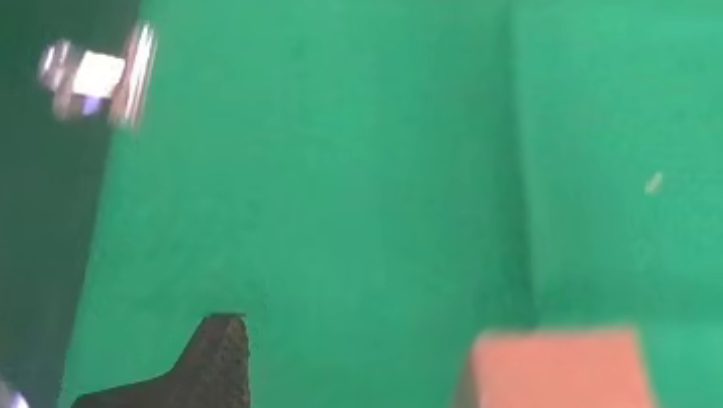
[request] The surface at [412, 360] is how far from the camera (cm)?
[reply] 52.1
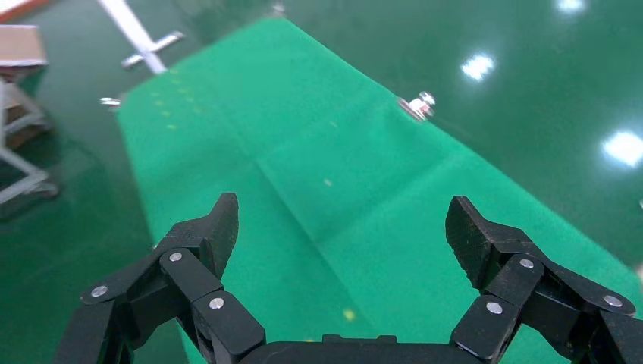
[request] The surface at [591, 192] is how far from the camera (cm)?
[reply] 48.7
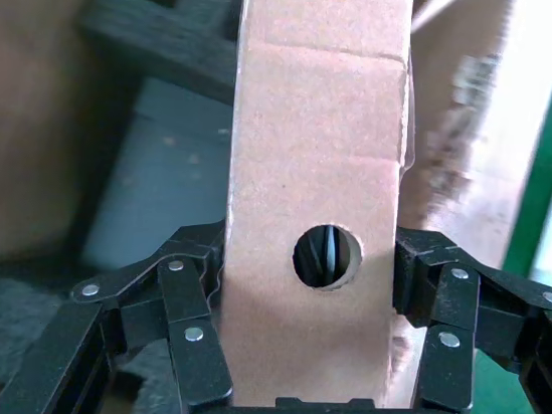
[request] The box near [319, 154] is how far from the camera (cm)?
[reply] 13.1
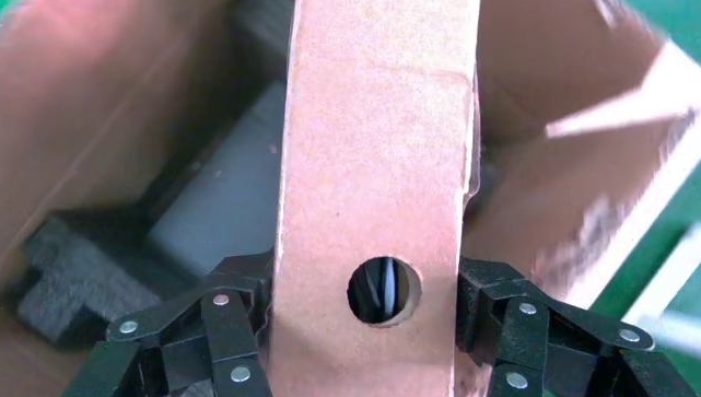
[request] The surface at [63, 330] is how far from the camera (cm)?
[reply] 36.8
